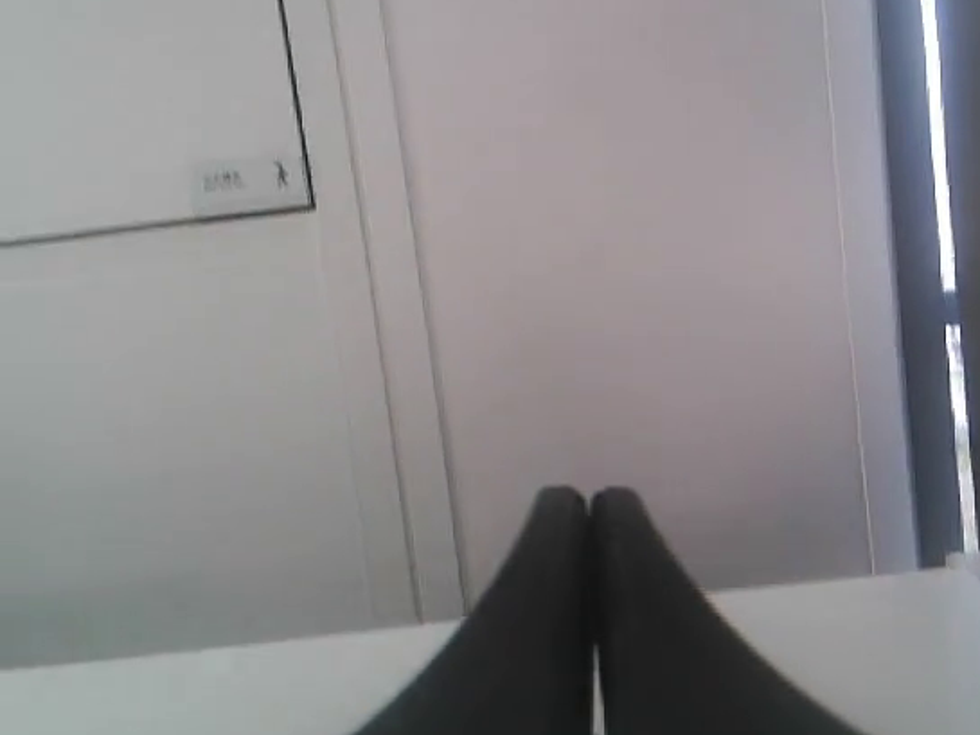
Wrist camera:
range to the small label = 101.2 centimetres
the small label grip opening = 6.0 centimetres
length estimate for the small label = 12.6 centimetres
